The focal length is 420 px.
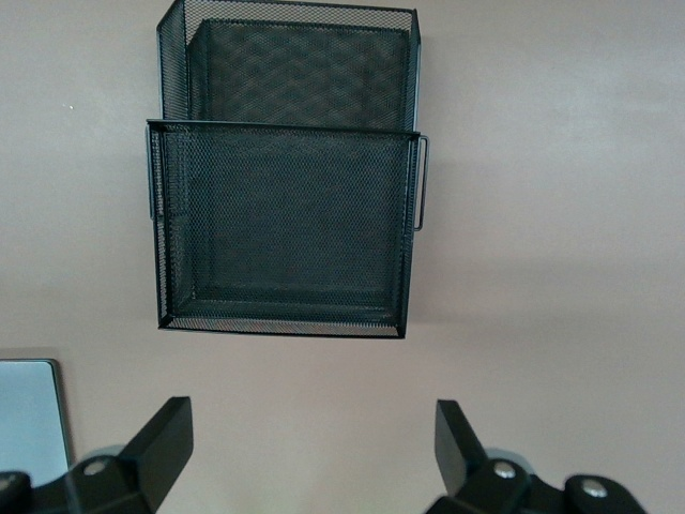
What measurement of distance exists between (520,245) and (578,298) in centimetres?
11.3

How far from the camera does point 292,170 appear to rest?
0.509m

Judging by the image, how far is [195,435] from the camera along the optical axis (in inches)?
23.69

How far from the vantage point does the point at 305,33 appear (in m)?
0.491

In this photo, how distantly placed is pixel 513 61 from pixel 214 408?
1.995 ft

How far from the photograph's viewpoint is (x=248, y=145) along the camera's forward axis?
498mm

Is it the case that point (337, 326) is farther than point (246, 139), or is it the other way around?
point (246, 139)

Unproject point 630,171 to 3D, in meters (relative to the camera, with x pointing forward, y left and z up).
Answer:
(0.527, -0.367, 0.111)

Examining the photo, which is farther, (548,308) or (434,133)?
(548,308)

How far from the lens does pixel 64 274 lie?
1.808ft

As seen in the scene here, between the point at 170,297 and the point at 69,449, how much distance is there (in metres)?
0.369

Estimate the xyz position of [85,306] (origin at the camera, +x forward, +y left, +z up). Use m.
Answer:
(0.561, 0.355, -0.066)

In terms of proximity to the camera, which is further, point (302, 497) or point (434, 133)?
point (302, 497)

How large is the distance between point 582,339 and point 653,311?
10.2 cm

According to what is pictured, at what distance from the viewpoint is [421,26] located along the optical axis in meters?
0.492

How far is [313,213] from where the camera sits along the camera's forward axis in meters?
0.521

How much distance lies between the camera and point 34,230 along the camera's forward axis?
538 mm
